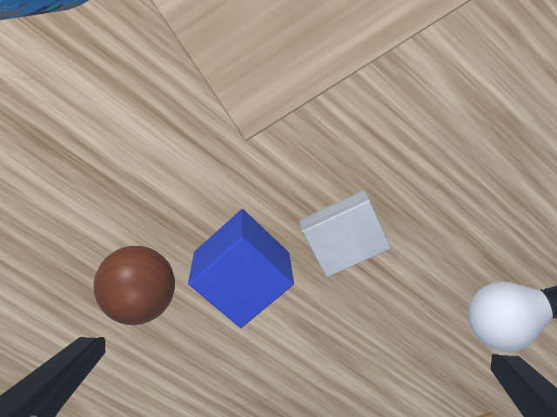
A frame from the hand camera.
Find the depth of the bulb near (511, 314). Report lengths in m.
0.277
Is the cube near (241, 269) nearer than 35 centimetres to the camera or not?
Yep
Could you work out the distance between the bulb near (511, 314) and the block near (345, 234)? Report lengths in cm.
9.5
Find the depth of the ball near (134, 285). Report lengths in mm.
254
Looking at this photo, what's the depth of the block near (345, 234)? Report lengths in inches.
10.8
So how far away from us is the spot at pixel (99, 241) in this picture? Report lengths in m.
0.285
